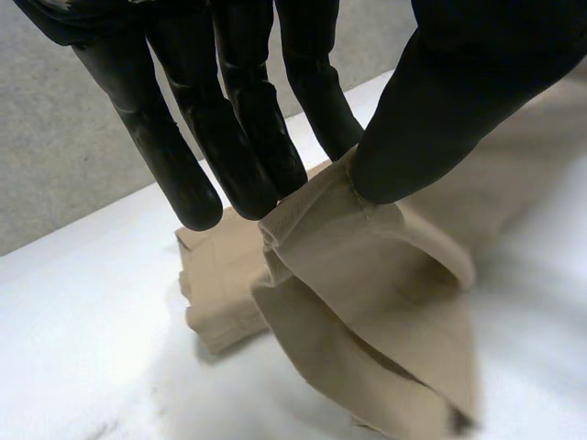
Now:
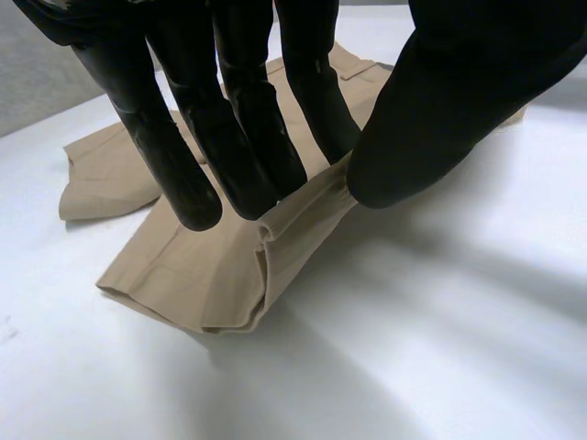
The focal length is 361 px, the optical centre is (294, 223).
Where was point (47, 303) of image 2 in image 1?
[191, 378]
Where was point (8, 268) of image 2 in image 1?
[146, 334]
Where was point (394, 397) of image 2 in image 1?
out of view
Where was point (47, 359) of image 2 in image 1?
out of view
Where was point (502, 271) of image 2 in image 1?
out of view
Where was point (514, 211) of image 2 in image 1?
out of view
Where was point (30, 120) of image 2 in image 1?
[144, 183]
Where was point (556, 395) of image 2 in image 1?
out of view
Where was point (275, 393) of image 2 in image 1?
out of view
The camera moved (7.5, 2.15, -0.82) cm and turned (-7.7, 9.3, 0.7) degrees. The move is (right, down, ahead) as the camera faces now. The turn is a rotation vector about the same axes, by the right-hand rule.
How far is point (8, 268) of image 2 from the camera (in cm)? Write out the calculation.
Same point in image 1: (146, 334)
Lens distortion: small
With the camera's turn undone = (146, 334) rotated by (7.7, -9.3, -0.7) degrees = (80, 292)
Disparity in x = 80 - 8 = 72 px
Pixels from centre = 80 - 294 = -214 px
Depth = (focal length · move right - pixels from centre · move ahead) / disparity = (361 · 7.5 - (-214) · (-0.82)) / 72 = (2707.5 - 175.48) / 72 = 2532.02 / 72 = 35.2 cm
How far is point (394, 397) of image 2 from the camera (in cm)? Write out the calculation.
Same point in image 1: out of view, so can't triangulate
Depth by eye ≈ 18.8 cm
